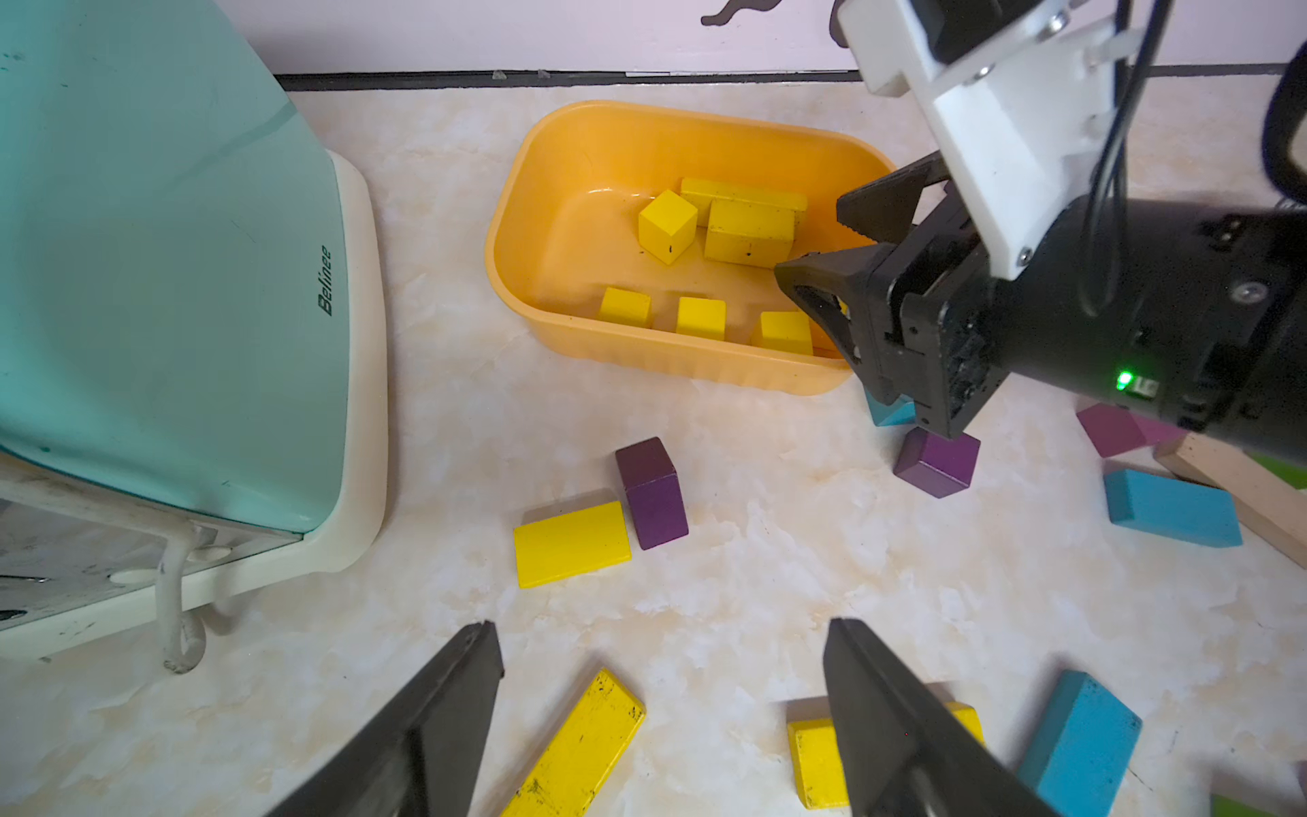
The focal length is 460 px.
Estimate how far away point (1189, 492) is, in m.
0.266
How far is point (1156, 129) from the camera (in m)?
0.411
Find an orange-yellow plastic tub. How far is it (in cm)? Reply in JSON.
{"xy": [601, 154], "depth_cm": 32.9}
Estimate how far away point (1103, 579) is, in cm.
26.1
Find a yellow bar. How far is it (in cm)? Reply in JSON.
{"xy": [574, 767], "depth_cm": 21.0}
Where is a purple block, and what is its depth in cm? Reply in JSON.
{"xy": [651, 483], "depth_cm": 24.6}
